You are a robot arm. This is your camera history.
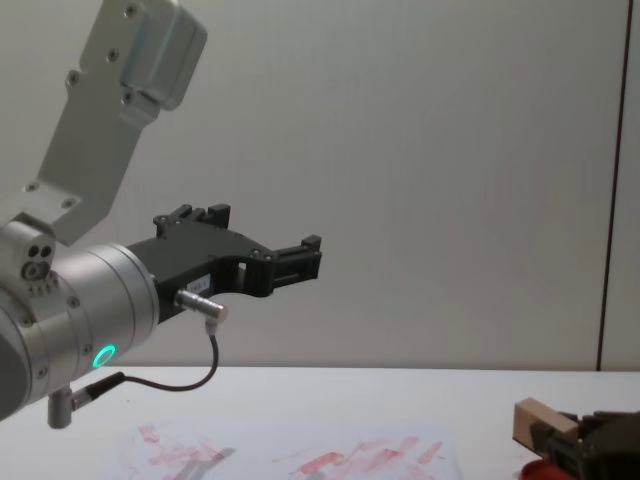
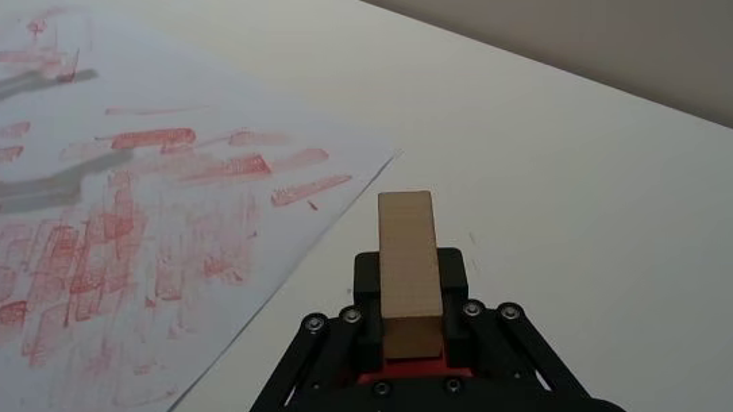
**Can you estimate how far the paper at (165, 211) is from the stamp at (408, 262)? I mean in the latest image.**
138 mm

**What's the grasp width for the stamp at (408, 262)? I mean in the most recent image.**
17 mm

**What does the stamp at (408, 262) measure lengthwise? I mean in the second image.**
48 mm

